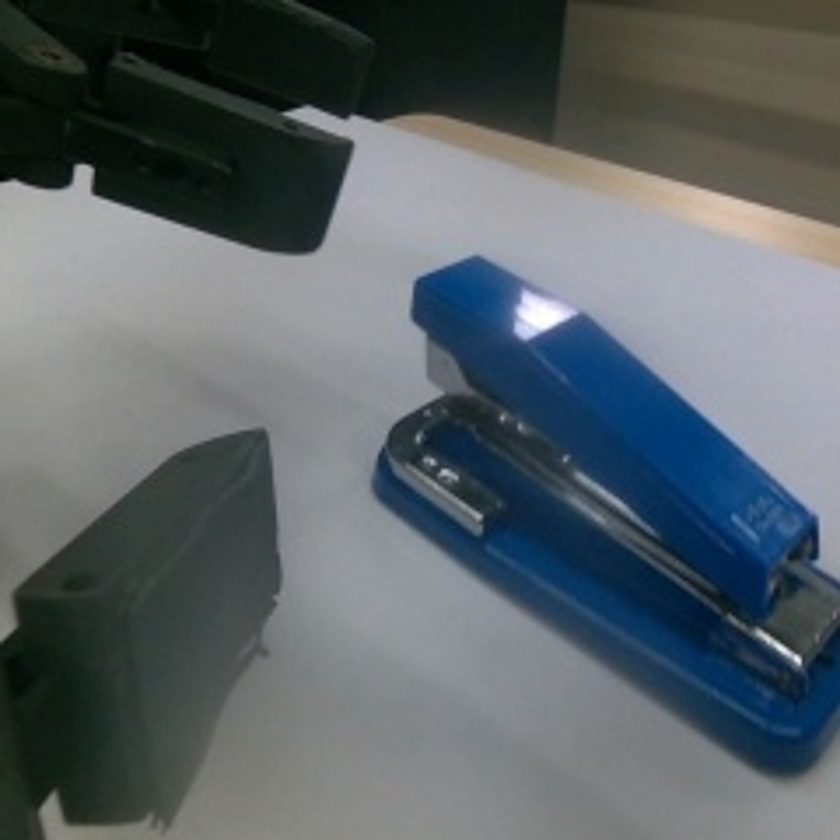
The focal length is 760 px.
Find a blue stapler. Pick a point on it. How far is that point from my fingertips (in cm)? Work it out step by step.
Where the fingertips would meet: pixel (570, 463), depth ≈ 11.2 cm
Blue stapler: pixel (558, 467), depth ≈ 18.4 cm
Forward = object depth - fingertip depth = 18.4 - 11.2 = 7.2 cm
Right of the fingertips ≈ 0.3 cm
Down from the fingertips ≈ 0.5 cm
Total distance = √(forward² + right² + down²) = √(7.2² + 0.3² + 0.5²) = 7.2 cm
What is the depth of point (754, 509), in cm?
15.6
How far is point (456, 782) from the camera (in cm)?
14.9
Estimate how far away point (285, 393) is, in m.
0.256
